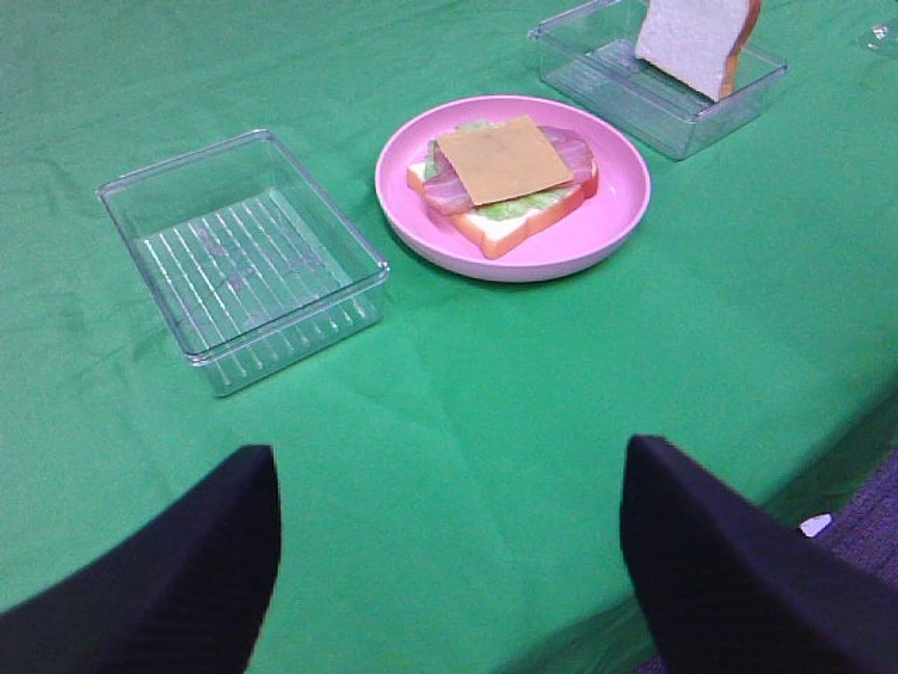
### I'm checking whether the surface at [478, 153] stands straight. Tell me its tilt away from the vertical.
89°

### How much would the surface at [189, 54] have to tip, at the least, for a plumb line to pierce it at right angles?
0°

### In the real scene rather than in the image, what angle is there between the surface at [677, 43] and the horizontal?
84°

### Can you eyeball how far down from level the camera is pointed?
51°

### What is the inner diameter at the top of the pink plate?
20 cm

